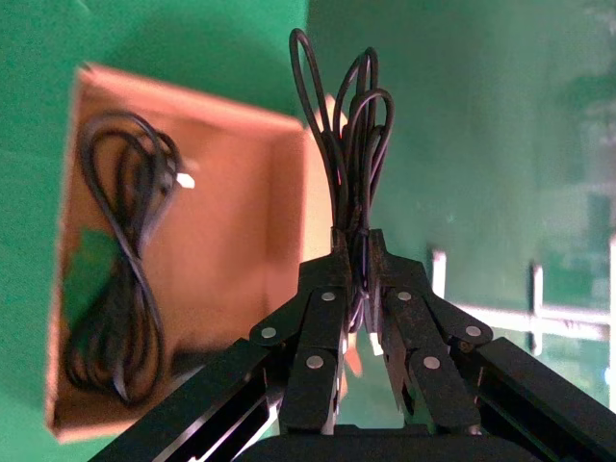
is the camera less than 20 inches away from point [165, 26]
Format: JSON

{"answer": true}

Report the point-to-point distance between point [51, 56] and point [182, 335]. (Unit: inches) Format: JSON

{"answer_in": 9.5}

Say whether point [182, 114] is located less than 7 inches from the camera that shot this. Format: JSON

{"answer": false}

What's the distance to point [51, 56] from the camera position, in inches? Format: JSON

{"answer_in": 12.7}

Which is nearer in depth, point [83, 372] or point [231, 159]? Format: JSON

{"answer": "point [83, 372]"}

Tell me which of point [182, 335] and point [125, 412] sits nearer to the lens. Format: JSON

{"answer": "point [125, 412]"}

